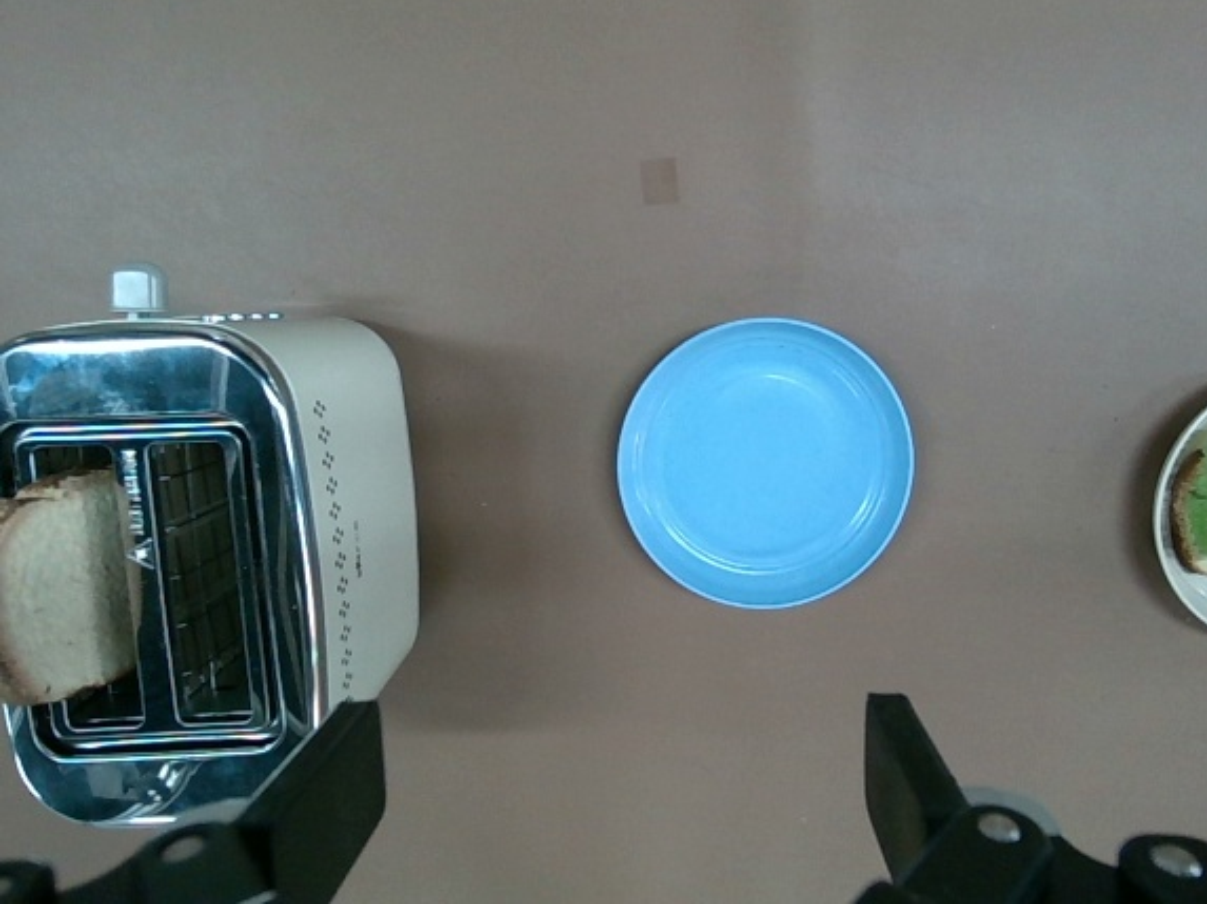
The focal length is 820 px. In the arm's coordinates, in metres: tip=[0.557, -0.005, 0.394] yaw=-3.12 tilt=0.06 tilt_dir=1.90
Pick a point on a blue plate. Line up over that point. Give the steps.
Blue plate: pixel (765, 445)
Where the gripper would land: (655, 418)
Error right in the image ≈ 0.075 m
Error up in the image ≈ -0.022 m
Image right, in the arm's axes = (cos(yaw), sin(yaw)) = (cos(-3.12), sin(-3.12)) = (-1.000, -0.022)
Image up, in the arm's axes = (-sin(yaw), cos(yaw)) = (0.022, -1.000)
Move = error right * image right + error up * image up = 0.075 * (-1.000, -0.022) + (-0.022) * (0.022, -1.000) = (-0.075, 0.020) m
New position = tip + move = (0.557, -0.005) + (-0.075, 0.020) = (0.482, 0.015) m
Length of the move = sqrt((-0.075)^2 + 0.020^2) = 0.078 m
Lined up to begin with (within 0.02 m)? 0.078 >= 0.02, so no
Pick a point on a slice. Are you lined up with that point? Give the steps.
Slice: pixel (68, 576)
Where the gripper would land: (655, 418)
Error right in the image ≈ -0.264 m
Error up in the image ≈ -0.037 m
Image right, in the arm's axes = (cos(yaw), sin(yaw)) = (cos(-3.12), sin(-3.12)) = (-1.000, -0.022)
Image up, in the arm's axes = (-sin(yaw), cos(yaw)) = (0.022, -1.000)
Move = error right * image right + error up * image up = -0.264 * (-1.000, -0.022) + (-0.037) * (0.022, -1.000) = (0.263, 0.043) m
New position = tip + move = (0.557, -0.005) + (0.263, 0.043) = (0.820, 0.038) m
Length of the move = sqrt(0.263^2 + 0.043^2) = 0.266 m
Lined up (within 0.02 m)? 0.266 >= 0.02, so no
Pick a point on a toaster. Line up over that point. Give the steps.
Toaster: pixel (249, 430)
Where the gripper would land: (655, 418)
Error right in the image ≈ -0.184 m
Error up in the image ≈ 0.025 m
Image right, in the arm's axes = (cos(yaw), sin(yaw)) = (cos(-3.12), sin(-3.12)) = (-1.000, -0.022)
Image up, in the arm's axes = (-sin(yaw), cos(yaw)) = (0.022, -1.000)
Move = error right * image right + error up * image up = -0.184 * (-1.000, -0.022) + 0.025 * (0.022, -1.000) = (0.185, -0.021) m
New position = tip + move = (0.557, -0.005) + (0.185, -0.021) = (0.742, -0.026) m
Length of the move = sqrt(0.185^2 + (-0.021)^2) = 0.186 m
Lined up to begin with (within 0.02 m)? 0.186 >= 0.02, so no
